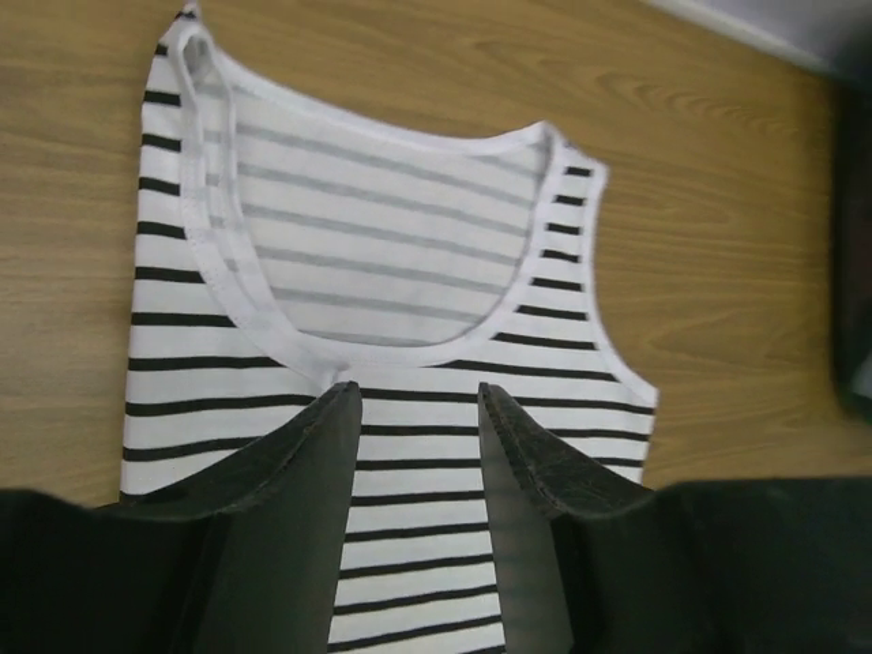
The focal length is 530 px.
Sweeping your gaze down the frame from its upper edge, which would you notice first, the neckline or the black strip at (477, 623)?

the neckline

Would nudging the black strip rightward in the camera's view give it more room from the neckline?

yes

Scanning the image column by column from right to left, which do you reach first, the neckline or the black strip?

the black strip

